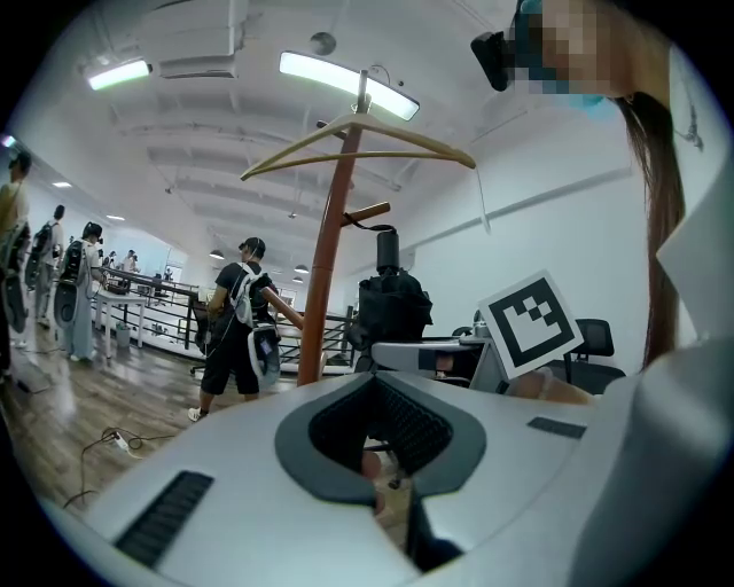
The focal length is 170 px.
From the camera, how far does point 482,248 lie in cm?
136.9

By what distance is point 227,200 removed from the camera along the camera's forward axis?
10.178 feet

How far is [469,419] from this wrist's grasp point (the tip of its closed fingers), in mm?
65

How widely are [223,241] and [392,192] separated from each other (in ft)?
14.89

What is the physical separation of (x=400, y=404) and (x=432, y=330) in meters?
1.82

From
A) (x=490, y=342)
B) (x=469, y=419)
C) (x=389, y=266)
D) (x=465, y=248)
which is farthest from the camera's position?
(x=465, y=248)

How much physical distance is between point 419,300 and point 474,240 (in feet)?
5.41

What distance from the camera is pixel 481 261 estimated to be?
1.37 metres

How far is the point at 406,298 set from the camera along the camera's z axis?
0.19m

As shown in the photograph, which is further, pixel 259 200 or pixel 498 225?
pixel 259 200

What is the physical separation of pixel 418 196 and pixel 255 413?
9.030 feet

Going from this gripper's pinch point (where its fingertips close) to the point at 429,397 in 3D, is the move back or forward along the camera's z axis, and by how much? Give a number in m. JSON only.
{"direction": "back", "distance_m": 0.039}

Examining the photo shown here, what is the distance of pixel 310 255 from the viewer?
4.63m

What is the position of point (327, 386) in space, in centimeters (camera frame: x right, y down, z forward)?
(-2.2, 5.2, 8.4)

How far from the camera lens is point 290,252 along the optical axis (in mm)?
4470

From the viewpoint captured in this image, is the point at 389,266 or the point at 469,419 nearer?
the point at 469,419

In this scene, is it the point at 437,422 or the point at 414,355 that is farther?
the point at 414,355

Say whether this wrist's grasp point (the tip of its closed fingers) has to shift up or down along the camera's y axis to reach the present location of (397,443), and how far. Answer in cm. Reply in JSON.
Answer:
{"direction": "down", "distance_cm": 3.3}

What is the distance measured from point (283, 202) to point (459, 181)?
3.54 meters

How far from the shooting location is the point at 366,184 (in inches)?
115.18

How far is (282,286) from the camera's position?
4.64m

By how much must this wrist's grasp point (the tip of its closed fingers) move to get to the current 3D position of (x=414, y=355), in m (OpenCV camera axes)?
(0.035, 0.008, 0.043)

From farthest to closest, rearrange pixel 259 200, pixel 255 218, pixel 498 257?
pixel 255 218, pixel 259 200, pixel 498 257

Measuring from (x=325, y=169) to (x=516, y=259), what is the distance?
308.6 cm

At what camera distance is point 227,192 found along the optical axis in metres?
2.91

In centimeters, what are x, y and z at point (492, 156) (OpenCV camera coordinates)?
(123.3, -133.3, 123.8)

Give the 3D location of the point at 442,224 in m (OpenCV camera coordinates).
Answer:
(0.833, -0.750, 1.802)
